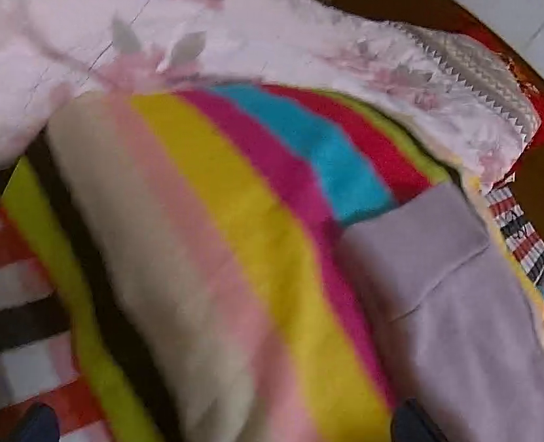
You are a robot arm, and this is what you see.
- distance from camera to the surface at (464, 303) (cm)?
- That's 24.6 centimeters.
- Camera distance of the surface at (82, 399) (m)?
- 0.251 meters.
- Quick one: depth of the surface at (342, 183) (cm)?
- Roughly 29.3 centimeters.
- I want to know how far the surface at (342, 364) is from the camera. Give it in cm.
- The camera is 20.6 centimeters from the surface at (342, 364).
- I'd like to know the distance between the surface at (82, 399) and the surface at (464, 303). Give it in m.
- Around 0.276 meters, point to point.
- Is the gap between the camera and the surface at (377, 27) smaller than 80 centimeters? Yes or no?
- no
